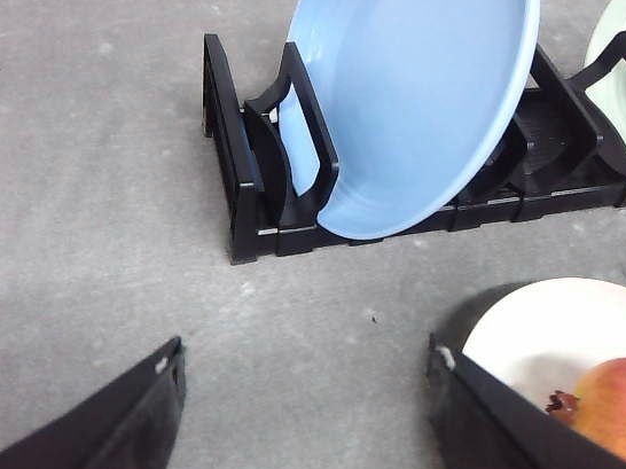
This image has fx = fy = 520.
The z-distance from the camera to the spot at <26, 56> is 39.2cm.
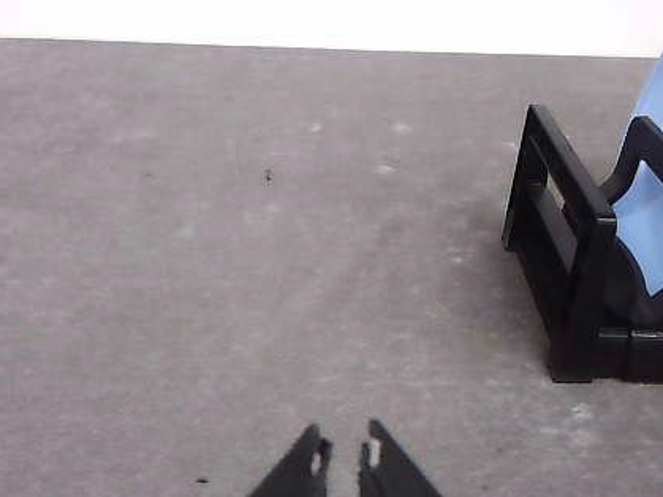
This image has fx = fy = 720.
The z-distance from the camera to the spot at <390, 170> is 48.1cm.
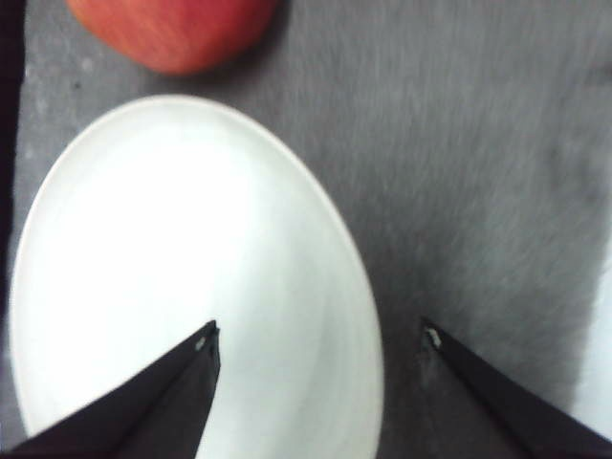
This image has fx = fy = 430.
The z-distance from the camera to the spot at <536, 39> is 13.7cm.
